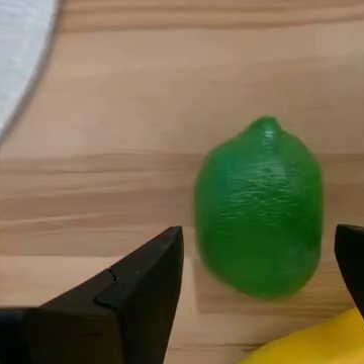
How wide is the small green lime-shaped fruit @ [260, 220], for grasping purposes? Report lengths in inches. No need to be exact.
2 inches

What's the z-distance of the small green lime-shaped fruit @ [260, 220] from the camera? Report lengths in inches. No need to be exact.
4 inches

